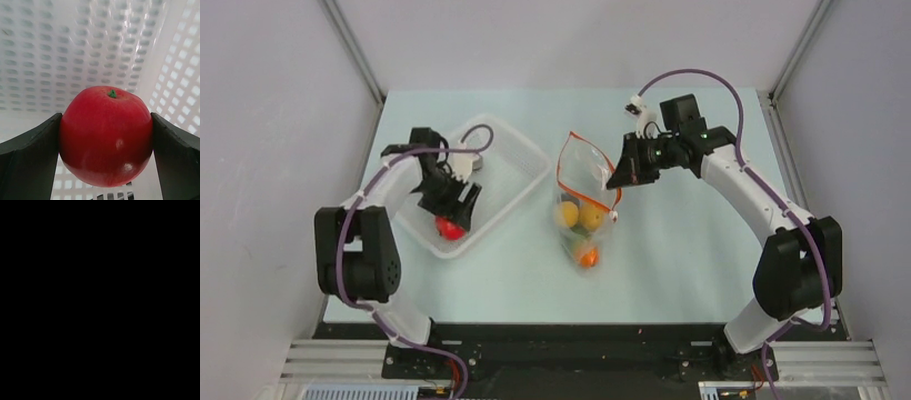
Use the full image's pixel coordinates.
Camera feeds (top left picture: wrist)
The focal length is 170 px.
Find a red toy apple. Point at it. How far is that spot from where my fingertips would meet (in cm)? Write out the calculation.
Where the fingertips would meet: at (106, 115), depth ≈ 14.9 cm
Red toy apple: at (107, 135), depth ≈ 10.4 cm
Ahead = object depth - fingertip depth = 10.4 - 14.9 = -4.5 cm
Right of the fingertips ≈ 0.1 cm
Down from the fingertips ≈ 0.7 cm
Distance = √(ahead² + right² + down²) = √((-4.5)² + 0.1² + 0.7²) = 4.6 cm
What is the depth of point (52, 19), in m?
0.14
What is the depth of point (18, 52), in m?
0.16
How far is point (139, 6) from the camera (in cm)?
15.0
